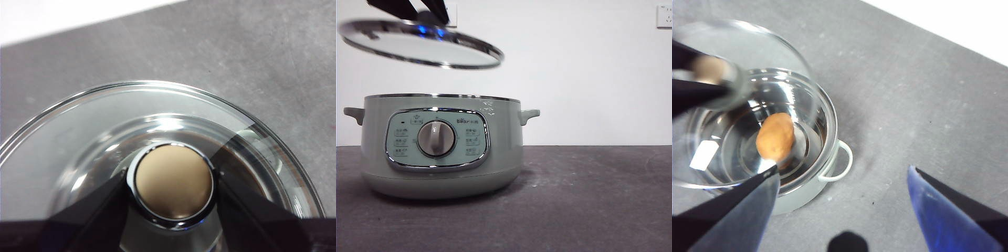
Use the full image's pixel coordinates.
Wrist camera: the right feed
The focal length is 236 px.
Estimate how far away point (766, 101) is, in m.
0.453
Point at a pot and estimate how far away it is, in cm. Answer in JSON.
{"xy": [832, 123], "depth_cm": 39.2}
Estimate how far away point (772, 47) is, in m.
0.624
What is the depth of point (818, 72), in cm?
60.8
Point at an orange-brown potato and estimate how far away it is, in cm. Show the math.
Position in the image: (776, 137)
Edges: (768, 159), (785, 112)
Apparent size = sqrt((785 - 768)^2 + (159 - 112)^2) = 50 px
True size: about 8.9 cm
Depth = focal length * true size / apparent size = 236 * 8.9 / 50 = 42.0 cm
